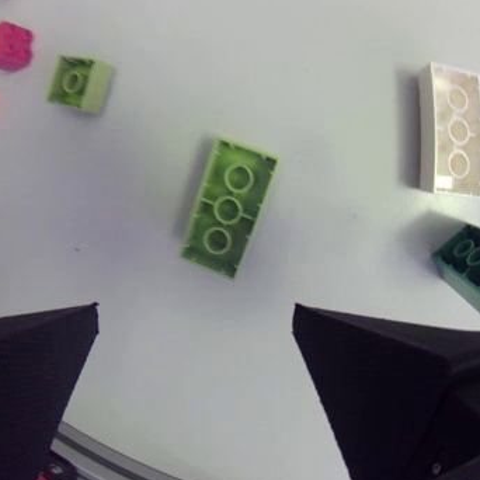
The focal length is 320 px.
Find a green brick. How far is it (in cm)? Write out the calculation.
Position in the image: (237, 174)
Edges: (207, 267), (247, 147)
Apparent size = √((247 - 207)² + (267 - 147)²) = 126 px
Physical size ≈ 6.4 cm
Depth = focal length × physical size / apparent size = 320 × 6.4 / 126 = 16.3 cm
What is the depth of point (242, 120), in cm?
16.0
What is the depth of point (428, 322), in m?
0.148
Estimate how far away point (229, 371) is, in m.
0.192
